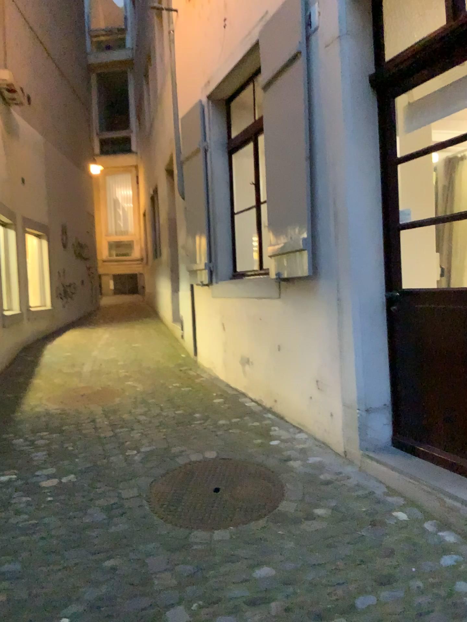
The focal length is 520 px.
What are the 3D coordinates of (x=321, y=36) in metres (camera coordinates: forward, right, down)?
(3.01, 0.51, -1.56)

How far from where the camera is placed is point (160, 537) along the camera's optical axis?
2377 millimetres

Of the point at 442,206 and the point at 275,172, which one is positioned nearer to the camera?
the point at 442,206

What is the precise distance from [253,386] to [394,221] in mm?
1974

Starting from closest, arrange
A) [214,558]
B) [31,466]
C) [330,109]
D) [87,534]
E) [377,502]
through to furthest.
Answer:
[214,558] < [87,534] < [377,502] < [330,109] < [31,466]

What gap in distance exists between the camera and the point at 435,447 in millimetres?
2727

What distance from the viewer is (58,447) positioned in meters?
3.42

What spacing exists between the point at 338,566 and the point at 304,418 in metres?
1.46

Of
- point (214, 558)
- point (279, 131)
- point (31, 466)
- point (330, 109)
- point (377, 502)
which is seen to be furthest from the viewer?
point (279, 131)

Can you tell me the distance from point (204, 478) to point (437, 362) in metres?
1.43

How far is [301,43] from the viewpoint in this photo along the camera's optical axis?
3.18m

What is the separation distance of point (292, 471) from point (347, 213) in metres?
1.50

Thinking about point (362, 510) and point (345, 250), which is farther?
point (345, 250)

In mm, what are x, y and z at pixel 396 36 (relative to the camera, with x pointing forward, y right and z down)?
(3395, 1076, -1758)

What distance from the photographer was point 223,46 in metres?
4.63

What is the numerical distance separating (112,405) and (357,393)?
2129 millimetres

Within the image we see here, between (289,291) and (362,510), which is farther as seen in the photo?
(289,291)

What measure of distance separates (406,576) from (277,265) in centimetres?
204

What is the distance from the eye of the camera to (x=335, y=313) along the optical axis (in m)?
3.02

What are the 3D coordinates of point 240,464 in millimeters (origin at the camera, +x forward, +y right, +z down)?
(3084, 50, 954)

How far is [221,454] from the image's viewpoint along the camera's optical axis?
323 cm

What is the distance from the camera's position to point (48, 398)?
14.9 ft

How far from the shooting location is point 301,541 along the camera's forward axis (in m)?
2.29
